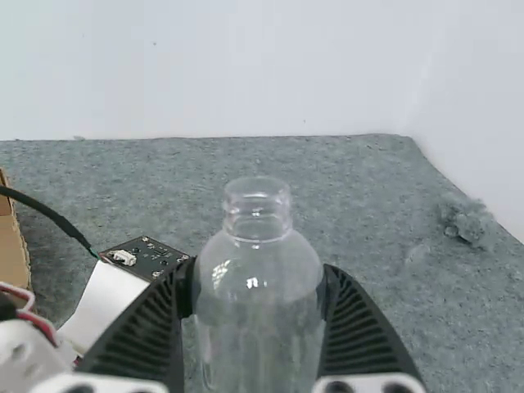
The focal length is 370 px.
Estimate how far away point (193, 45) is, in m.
0.476
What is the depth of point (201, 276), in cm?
12.0
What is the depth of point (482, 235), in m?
0.459
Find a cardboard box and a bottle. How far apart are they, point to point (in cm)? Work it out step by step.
Cardboard box: at (15, 272), depth ≈ 32.1 cm
Bottle: at (259, 282), depth ≈ 11.4 cm
Gap across the image ≈ 22.2 cm
Depth gap = 32.1 - 11.4 = 20.7 cm
Total distance = √(gap across the image² + depth gap²) = √(22.2² + 20.7²) = 30.4 cm
